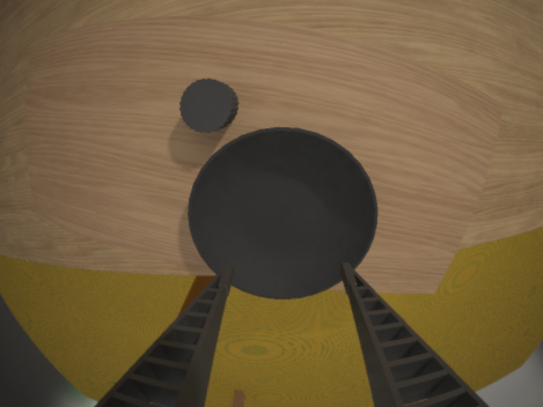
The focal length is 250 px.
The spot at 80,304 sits 174 cm from the camera.
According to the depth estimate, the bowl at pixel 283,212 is 25 cm from the camera.
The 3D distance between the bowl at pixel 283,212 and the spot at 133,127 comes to 18 cm.
